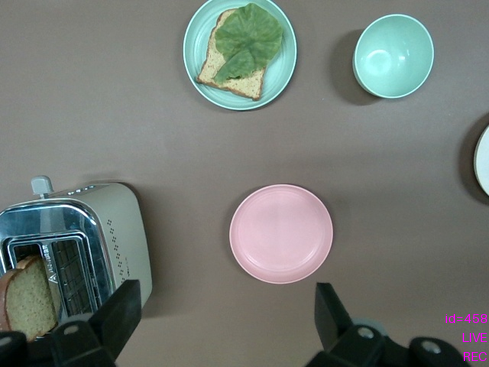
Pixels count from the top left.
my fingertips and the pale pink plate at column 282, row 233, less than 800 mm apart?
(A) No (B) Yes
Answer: B
